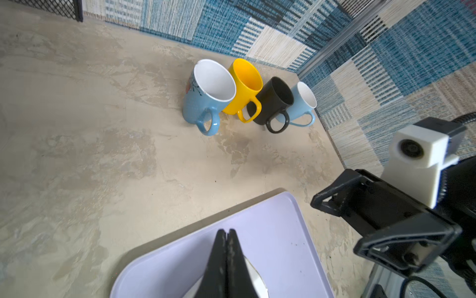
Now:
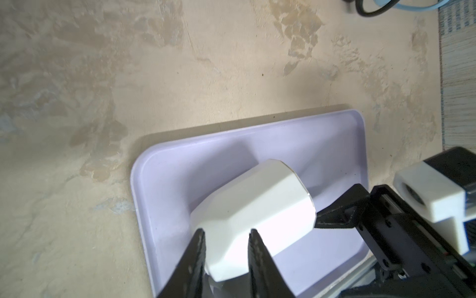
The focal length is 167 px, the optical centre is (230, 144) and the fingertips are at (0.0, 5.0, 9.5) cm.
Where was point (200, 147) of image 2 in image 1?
[171, 253]
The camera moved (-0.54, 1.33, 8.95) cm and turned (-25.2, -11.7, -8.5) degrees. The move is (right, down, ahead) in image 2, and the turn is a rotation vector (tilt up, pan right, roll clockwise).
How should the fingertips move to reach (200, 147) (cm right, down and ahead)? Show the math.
In image 1: (171, 253)
Lens distortion: small, but non-square pixels can throw off triangulation
Depth ≈ 19.7 cm
Right of the camera = (x - centre x) · depth / focal length = (200 - 230) · 19.7 / 167 = -3.5 cm
Down from the camera = (y - centre y) · depth / focal length = (147 - 144) · 19.7 / 167 = 0.4 cm
Offset = (right, down, depth) - fingertips = (-3.5, 0.4, 19.7) - (0.0, 5.0, 9.5) = (-3.5, -4.6, 10.2) cm
Between the fingers? no
